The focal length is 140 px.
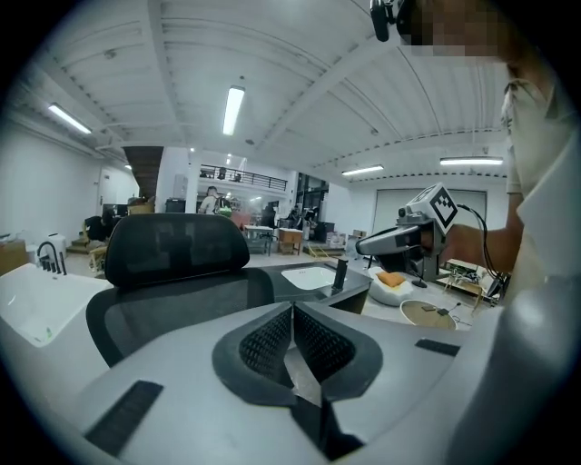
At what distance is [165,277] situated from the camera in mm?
261

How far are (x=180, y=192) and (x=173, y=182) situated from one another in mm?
427

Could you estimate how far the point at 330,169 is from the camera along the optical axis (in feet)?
13.34

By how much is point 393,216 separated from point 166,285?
17.130ft

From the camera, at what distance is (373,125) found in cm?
179.5

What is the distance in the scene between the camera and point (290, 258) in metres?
3.93

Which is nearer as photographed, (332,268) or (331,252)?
(332,268)

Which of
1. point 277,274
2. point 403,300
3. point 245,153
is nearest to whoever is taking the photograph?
point 277,274

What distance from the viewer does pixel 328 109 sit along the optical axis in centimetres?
168.1

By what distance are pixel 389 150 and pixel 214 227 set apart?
133.09 inches

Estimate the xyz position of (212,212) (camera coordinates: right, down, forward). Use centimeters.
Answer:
(-156.3, -44.1, 253.9)

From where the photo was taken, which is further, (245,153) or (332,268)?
(245,153)

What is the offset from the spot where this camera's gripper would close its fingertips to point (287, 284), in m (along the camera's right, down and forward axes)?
(-0.025, 0.235, 0.639)

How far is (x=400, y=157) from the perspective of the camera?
8.106 ft

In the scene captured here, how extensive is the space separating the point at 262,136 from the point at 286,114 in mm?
1032

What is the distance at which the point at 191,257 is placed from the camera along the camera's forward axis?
30.8 centimetres

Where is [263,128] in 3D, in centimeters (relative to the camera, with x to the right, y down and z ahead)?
(-54.9, -217.5, 239.6)

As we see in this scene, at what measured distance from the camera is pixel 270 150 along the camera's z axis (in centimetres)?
332.2

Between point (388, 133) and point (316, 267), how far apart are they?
2.76m

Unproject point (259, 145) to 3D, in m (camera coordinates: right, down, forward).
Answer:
(-0.805, -2.279, 3.145)

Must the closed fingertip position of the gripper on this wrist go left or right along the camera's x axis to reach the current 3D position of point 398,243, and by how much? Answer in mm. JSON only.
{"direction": "right", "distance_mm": 161}

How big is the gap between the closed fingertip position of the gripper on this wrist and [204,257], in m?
0.33

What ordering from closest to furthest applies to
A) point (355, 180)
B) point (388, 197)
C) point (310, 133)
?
1. point (310, 133)
2. point (388, 197)
3. point (355, 180)

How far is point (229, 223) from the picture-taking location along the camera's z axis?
1.246ft

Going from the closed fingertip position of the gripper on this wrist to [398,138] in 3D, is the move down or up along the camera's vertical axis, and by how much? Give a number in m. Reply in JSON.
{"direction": "up", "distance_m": 1.866}

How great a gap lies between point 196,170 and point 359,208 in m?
5.30

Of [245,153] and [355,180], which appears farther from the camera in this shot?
[355,180]
